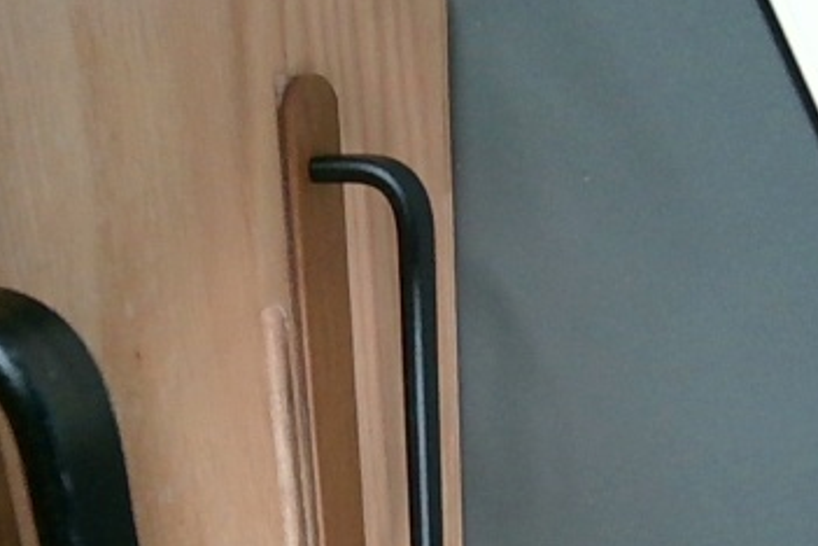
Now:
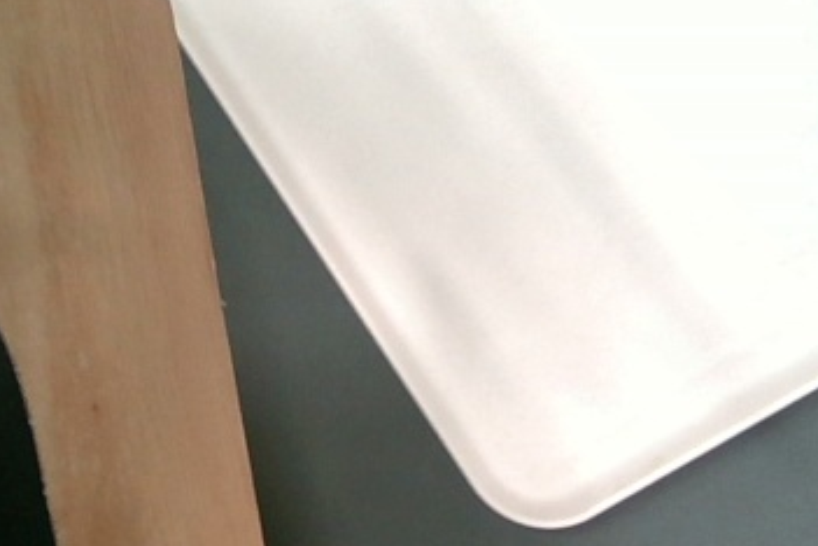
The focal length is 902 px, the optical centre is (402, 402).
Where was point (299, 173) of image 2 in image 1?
[808, 10]
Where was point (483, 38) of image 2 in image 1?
out of view
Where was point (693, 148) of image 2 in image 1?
out of view
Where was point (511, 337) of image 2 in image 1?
out of view
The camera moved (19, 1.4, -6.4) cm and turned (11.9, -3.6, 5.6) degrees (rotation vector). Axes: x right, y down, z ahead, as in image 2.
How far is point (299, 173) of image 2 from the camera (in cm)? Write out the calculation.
In image 1: (808, 10)
Lens distortion: small
Without the rotation = (808, 10) rotated by (-11.9, 3.6, -5.6) degrees = (817, 171)
Disparity in x = 817 − 299 = 518 px
Pixels from centre = 817 − 402 = 415 px
Depth = (focal length × move right − pixels from centre × move ahead) / disparity = (902 × 19 − 415 × (-6.4)) / 518 = (17138 − (-2656)) / 518 = 19794 / 518 = 38.2 cm
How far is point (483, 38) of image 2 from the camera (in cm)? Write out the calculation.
In image 1: out of view, so can't triangulate
Depth by eye ≈ 33.9 cm
